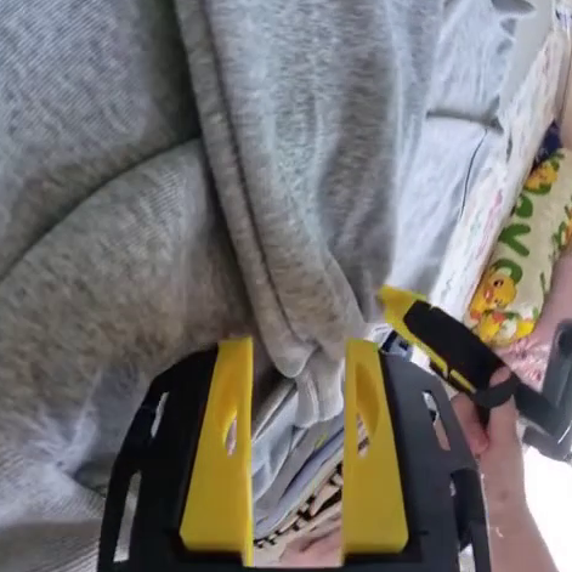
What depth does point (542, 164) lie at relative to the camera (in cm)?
130.1

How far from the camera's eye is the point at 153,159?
0.12m

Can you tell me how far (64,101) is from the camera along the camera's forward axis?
0.09 meters

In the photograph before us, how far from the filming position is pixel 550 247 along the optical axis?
3.925ft

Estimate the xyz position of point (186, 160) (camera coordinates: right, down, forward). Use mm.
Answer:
(-37, -47, 120)

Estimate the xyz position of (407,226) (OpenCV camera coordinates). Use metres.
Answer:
(0.119, -0.061, 0.325)

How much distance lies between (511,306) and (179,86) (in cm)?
136.5

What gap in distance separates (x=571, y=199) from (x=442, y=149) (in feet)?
4.94

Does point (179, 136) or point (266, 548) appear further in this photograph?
point (266, 548)

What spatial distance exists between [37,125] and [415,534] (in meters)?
0.15

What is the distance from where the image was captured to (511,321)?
3.927 feet

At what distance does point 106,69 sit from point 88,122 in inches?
0.73

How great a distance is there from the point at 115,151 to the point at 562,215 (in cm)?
173.5

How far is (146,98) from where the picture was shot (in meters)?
0.11

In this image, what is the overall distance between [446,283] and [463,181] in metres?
0.29

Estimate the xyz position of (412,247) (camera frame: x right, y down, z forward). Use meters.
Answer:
(0.135, -0.044, 0.354)

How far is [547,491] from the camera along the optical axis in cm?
134.6

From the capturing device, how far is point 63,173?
0.10 metres

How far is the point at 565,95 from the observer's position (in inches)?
54.48

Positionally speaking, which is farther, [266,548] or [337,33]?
[266,548]
